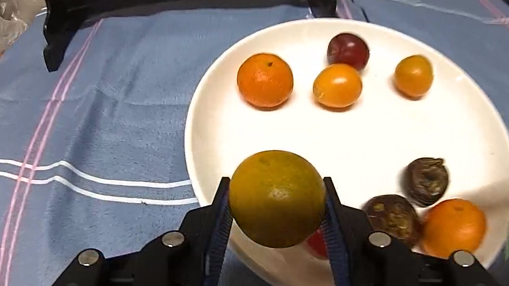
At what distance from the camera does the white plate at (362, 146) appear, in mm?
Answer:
Around 209 mm.
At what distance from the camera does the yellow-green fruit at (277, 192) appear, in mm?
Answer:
Around 92 mm.
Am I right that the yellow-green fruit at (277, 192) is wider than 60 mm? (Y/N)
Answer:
N
